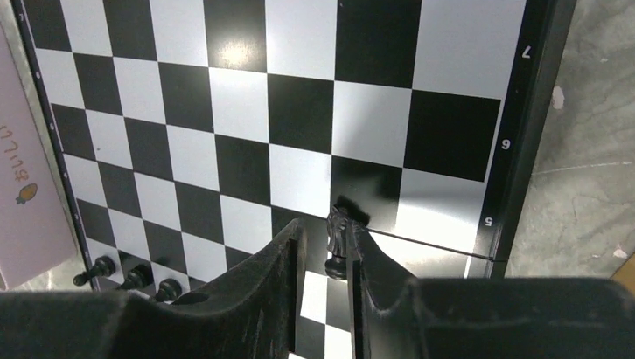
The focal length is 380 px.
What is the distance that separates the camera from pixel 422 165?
149 mm

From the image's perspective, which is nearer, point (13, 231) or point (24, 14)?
point (24, 14)

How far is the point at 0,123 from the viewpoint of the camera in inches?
10.50

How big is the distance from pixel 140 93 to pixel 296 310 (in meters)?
0.14

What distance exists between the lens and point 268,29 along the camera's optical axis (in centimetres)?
15.8

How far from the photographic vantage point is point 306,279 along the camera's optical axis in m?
0.20

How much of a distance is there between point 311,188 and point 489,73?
0.09m

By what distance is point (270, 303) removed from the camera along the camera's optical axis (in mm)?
86

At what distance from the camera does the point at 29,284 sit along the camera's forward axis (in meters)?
0.39

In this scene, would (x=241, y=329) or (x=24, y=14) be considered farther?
(x=24, y=14)

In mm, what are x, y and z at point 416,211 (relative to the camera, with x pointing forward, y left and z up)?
(156, -42, -14)

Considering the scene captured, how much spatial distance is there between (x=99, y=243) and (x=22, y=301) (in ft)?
0.89

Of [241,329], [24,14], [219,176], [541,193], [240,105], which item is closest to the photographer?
[241,329]

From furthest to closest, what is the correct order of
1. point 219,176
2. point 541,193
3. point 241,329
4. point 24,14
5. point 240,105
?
point 24,14, point 219,176, point 240,105, point 541,193, point 241,329

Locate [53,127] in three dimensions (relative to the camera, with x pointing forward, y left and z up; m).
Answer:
(0.250, 0.167, 0.033)

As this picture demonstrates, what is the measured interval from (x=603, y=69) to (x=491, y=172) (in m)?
0.05

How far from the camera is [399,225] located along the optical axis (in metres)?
0.16

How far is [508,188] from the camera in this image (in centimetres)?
13.7

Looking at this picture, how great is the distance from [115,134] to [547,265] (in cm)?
23.4

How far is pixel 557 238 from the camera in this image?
0.15 meters

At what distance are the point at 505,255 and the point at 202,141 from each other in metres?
0.15

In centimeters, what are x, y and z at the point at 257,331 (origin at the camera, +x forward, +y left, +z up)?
(7.2, 1.1, -2.9)

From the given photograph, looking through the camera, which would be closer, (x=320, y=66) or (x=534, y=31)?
(x=534, y=31)
